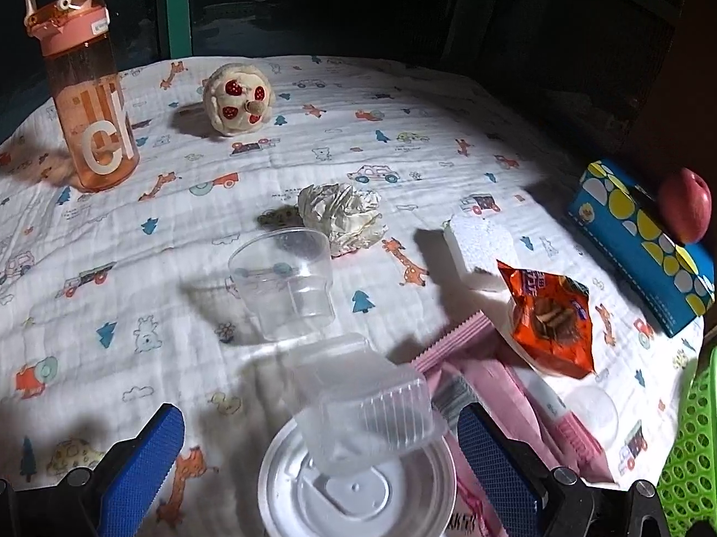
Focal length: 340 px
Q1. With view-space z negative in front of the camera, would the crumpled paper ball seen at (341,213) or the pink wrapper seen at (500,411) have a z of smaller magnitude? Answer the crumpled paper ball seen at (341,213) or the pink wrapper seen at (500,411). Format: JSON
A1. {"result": "the pink wrapper"}

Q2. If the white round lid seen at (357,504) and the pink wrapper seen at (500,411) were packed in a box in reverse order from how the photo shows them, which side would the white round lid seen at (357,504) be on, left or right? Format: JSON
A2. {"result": "right"}

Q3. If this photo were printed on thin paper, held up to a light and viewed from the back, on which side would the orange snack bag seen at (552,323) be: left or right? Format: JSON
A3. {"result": "left"}

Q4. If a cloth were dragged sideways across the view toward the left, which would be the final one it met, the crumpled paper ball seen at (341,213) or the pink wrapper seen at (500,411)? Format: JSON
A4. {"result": "the crumpled paper ball"}

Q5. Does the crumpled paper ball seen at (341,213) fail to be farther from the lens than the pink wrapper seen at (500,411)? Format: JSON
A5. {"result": "no"}

